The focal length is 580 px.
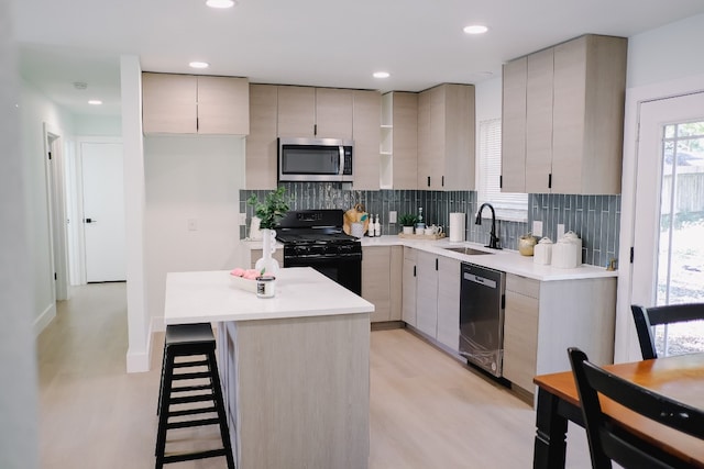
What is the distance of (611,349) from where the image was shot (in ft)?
12.5

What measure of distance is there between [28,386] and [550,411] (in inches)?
73.8

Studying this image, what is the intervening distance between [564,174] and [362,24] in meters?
1.65

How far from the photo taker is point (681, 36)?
334cm

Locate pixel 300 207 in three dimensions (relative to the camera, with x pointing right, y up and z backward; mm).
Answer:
(-526, 283, -5922)

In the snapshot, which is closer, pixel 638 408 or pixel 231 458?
pixel 638 408

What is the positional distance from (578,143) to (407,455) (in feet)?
7.23

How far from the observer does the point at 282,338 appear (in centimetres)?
272

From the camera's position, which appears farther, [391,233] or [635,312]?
[391,233]

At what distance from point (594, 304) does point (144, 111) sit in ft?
12.5

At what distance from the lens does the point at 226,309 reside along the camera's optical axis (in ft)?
8.77

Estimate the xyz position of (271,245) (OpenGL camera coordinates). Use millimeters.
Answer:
(-451, -61, -3211)

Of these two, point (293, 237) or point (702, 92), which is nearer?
point (702, 92)

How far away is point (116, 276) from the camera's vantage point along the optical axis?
838 cm

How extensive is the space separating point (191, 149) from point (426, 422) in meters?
3.51

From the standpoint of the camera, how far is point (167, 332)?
3047 millimetres

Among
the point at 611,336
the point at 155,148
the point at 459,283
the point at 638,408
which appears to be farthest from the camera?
the point at 155,148

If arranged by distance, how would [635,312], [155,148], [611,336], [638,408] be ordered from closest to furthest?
[638,408] → [635,312] → [611,336] → [155,148]

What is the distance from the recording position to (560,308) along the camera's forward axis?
12.0 feet

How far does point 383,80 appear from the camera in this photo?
529 centimetres

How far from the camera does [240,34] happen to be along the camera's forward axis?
370 centimetres

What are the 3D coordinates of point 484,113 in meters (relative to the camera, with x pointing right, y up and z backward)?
(1.23, 1.12, -5.33)

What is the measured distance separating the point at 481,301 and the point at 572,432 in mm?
1111
